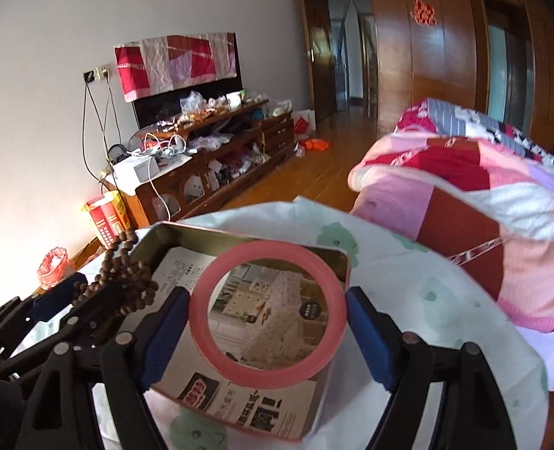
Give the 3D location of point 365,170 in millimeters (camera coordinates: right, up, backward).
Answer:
(232, 143, -584)

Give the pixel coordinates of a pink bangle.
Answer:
(202, 292)

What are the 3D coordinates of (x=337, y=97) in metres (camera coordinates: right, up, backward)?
(1.004, 2.040, -3.370)

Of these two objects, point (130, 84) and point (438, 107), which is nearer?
point (130, 84)

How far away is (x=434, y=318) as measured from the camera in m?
0.166

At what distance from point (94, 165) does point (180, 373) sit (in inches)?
55.31

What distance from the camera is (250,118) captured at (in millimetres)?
1604

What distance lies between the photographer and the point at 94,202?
3.441 ft

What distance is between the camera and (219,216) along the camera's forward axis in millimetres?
310

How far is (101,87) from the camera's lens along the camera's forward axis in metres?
0.911

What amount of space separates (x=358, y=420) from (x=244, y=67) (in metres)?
2.235

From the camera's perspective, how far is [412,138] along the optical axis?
694 millimetres

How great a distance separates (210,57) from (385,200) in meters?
1.552

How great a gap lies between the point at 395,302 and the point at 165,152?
1.247 metres

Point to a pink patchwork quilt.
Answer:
[486, 210]

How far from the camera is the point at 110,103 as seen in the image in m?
0.995

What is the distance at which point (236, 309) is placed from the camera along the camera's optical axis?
0.672ft

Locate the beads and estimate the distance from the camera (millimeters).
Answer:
(124, 280), 136 millimeters

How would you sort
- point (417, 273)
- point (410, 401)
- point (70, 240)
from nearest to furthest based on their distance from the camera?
point (410, 401)
point (417, 273)
point (70, 240)

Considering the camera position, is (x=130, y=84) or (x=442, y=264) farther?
(x=130, y=84)
